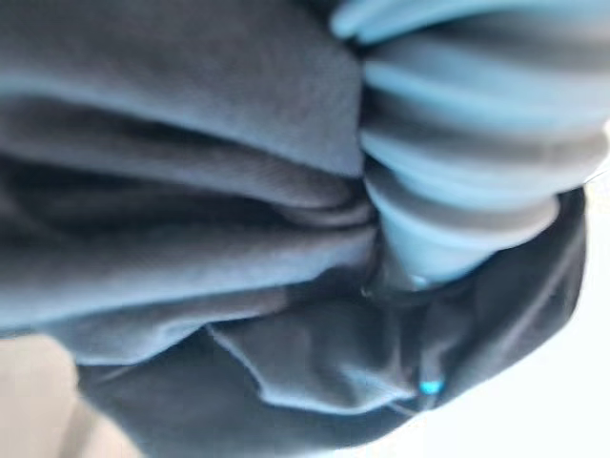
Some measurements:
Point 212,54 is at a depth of 2.0 in.
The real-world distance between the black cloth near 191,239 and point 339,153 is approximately 1.6 in.
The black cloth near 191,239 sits 2.6 in from the camera.
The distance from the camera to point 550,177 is 2.6 in.
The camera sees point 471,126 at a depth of 2.5 in.
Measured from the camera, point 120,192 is 2.5 in away.
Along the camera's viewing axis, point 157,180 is 2.6 in out.
